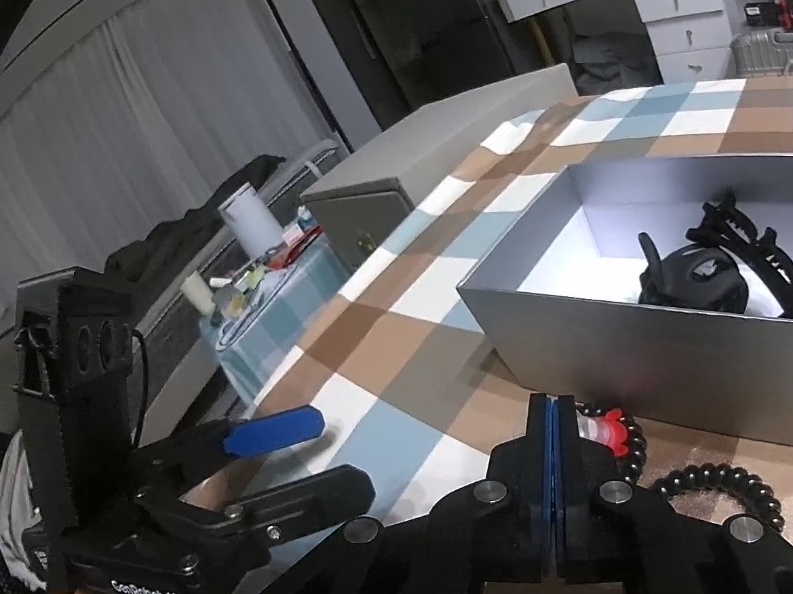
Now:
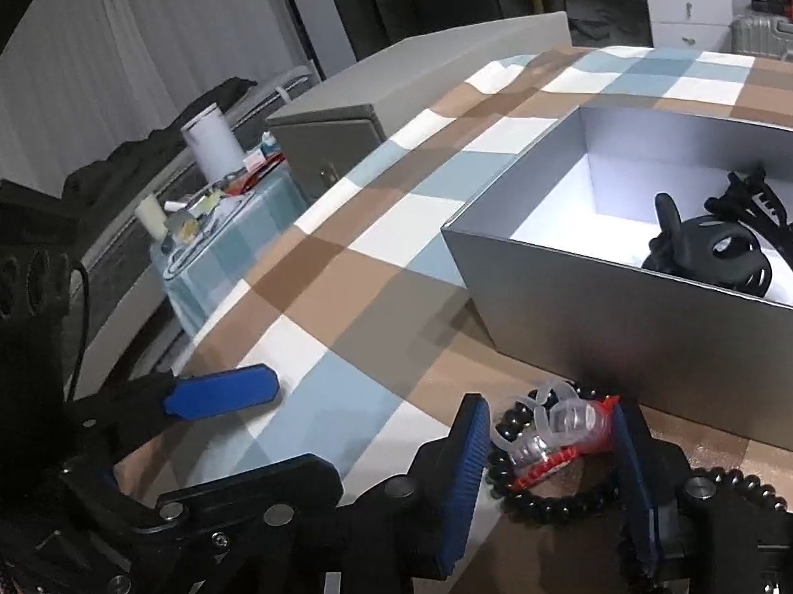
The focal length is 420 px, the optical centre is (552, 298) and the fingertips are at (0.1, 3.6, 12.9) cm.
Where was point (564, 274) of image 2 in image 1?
[564, 316]
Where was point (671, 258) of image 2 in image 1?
[654, 289]
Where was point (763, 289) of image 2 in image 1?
[741, 302]
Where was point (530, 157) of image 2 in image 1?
[529, 216]
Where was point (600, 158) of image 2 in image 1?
[594, 208]
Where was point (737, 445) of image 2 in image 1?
[728, 444]
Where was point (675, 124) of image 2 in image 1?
[656, 168]
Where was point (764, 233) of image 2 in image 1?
[737, 252]
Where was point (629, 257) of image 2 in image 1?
[626, 292]
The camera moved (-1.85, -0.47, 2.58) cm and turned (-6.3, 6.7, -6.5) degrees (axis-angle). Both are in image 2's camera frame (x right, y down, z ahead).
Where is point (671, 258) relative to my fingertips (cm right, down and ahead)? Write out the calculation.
In image 1: (654, 289)
Lens distortion: small
Corrected for the turn = (654, 289) rotated by (6.3, -6.7, 6.5) degrees = (607, 252)
Parallax in x = 607 - 671 = -64 px
Pixels from centre = 607 - 552 = 55 px
Depth = (focal length × move right - pixels from centre × move ahead) / parallax = (420 × (-1.85) - 55 × 2.58) / (-64) = (-777 - 141.9) / (-64) = -918.9 / (-64) = 14.4 cm
Right of the camera = (x - centre x) × depth / focal length = (671 - 552) × 14.4 / 420 = 4.1 cm
Down from the camera = (y - centre y) × depth / focal length = (258 - 298) × 14.4 / 420 = -1.4 cm
From the fingertips = (right, down, depth) - fingertips = (4.1, -1.4, 14.4) - (0.1, 3.6, 12.9) = (4.0, -5.0, 1.5) cm
Between the fingers? no
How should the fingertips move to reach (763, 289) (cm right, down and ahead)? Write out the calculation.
In image 1: (741, 302)
Lens distortion: noticeable, but triangulation still works here
Corrected for the turn = (741, 302) rotated by (6.3, -6.7, 6.5) degrees = (686, 274)
Parallax in x = 686 - 763 = -77 px
Pixels from centre = 686 - 552 = 134 px
Depth = (focal length × move right - pixels from centre × move ahead) / parallax = (420 × (-1.85) - 134 × 2.58) / (-77) = (-777 - 345.72) / (-77) = -1122.72 / (-77) = 14.6 cm
Right of the camera ≈ 8.1 cm
Down from the camera ≈ -0.4 cm
From the fingertips = (right, down, depth) - fingertips = (8.1, -0.4, 14.6) - (0.1, 3.6, 12.9) = (8.0, -4.0, 1.7) cm
Between the fingers? no
